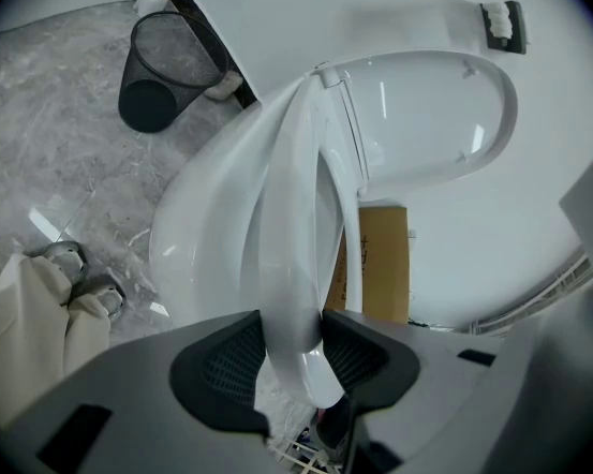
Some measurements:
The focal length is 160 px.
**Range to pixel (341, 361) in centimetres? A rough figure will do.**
About 8 cm.

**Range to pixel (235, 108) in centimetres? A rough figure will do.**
About 58 cm.

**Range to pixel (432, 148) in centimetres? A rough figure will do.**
About 35 cm.

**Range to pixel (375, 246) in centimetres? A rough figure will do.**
About 71 cm.

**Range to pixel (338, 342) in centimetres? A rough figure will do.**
About 8 cm.

